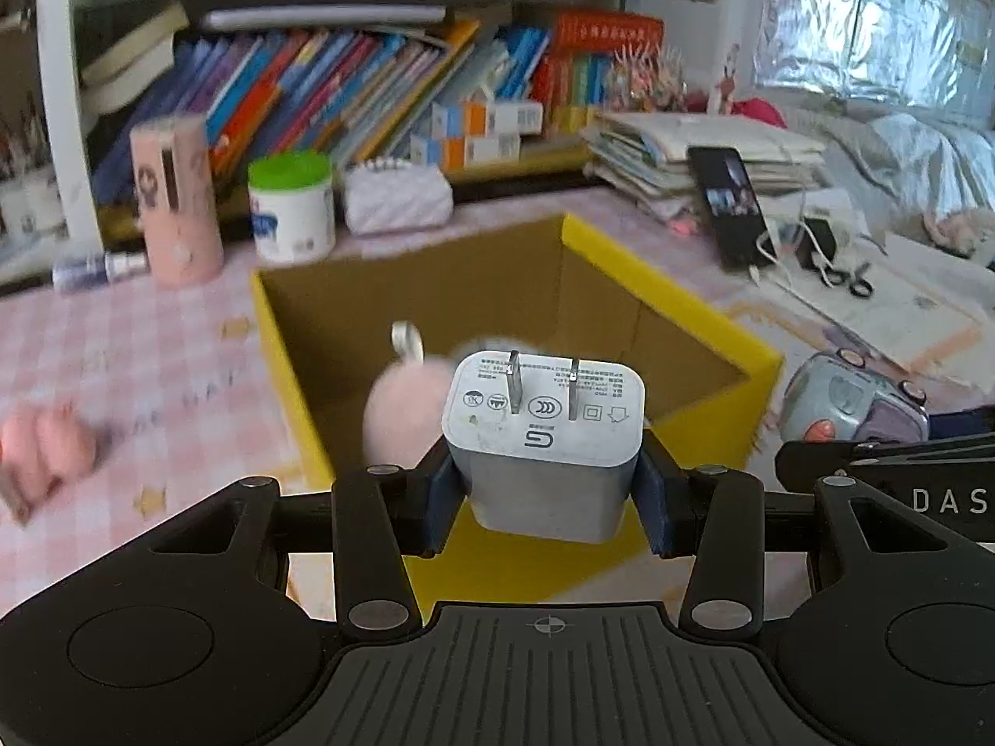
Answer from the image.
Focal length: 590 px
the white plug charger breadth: 3.9 cm
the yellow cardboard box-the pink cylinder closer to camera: the yellow cardboard box
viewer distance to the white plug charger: 11.5 cm
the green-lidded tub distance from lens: 54.4 cm
